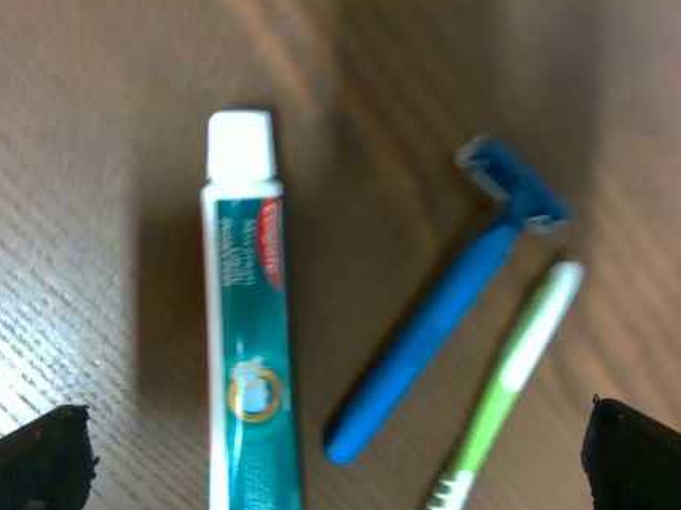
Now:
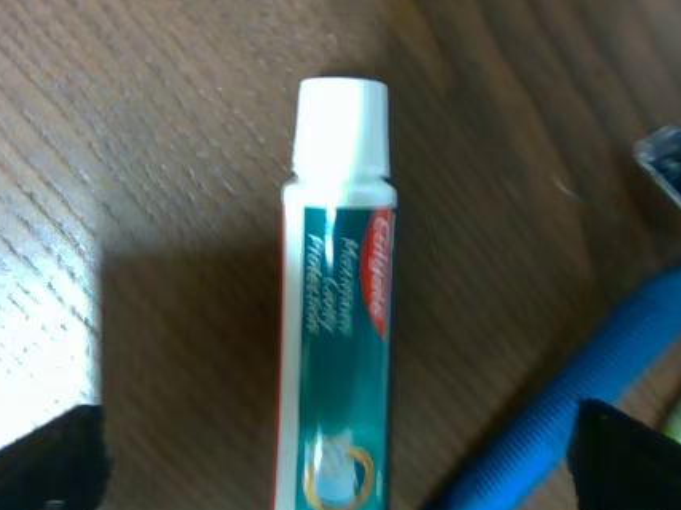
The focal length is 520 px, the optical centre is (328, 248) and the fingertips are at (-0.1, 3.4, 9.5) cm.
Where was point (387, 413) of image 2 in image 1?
[289, 346]
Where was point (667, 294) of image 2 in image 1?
[480, 250]
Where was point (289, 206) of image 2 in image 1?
[206, 200]
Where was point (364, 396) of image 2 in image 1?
[270, 332]
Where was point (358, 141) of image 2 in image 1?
[252, 153]
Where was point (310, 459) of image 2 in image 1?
[233, 379]
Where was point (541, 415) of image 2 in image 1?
[403, 342]
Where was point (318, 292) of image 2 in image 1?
[229, 257]
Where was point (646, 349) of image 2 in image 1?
[469, 289]
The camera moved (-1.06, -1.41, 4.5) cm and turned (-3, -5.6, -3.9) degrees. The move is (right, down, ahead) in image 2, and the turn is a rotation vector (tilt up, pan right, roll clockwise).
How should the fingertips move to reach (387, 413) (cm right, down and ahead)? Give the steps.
In image 1: (289, 346)
Lens distortion: small
With the camera's turn undone = (289, 346) rotated by (3, 5.6, 3.9) degrees = (334, 317)
Disparity in y = 317 − 413 = -96 px
Pixels from centre = 317 − 248 = 69 px
Depth = (focal length × move down − pixels from centre × move ahead) / disparity = (520 × (-1.41) − 69 × 4.5) / (-96) = (-733.2 − 310.5) / (-96) = -1043.7 / (-96) = 10.9 cm
Right of the camera = (x − centre x) × depth / focal length = (387 − 328) × 10.9 / 520 = 1.2 cm
Down from the camera = (y − centre y) × depth / focal length = (413 − 248) × 10.9 / 520 = 3.5 cm
From the fingertips = (right, down, depth) − fingertips = (1.2, 3.5, 10.9) − (-0.1, 3.4, 9.5) = (1.3, 0.1, 1.4) cm
Between the fingers? maybe
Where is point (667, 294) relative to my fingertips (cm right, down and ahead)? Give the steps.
In image 1: (480, 250)
Lens distortion: small
With the camera's turn undone = (480, 250) rotated by (3, 5.6, 3.9) degrees = (537, 235)
Disparity in x = 537 − 667 = -130 px
Pixels from centre = 537 − 328 = 209 px
Depth = (focal length × move right − pixels from centre × move ahead) / disparity = (520 × (-1.06) − 209 × 4.5) / (-130) = (-551.2 − 940.5) / (-130) = -1491.7 / (-130) = 11.5 cm
Right of the camera = (x − centre x) × depth / focal length = (667 − 328) × 11.5 / 520 = 7.5 cm
Down from the camera = (y − centre y) × depth / focal length = (294 − 248) × 11.5 / 520 = 1.0 cm
From the fingertips = (right, down, depth) − fingertips = (7.5, 1.0, 11.5) − (-0.1, 3.4, 9.5) = (7.6, -2.4, 2.0) cm
Between the fingers? no
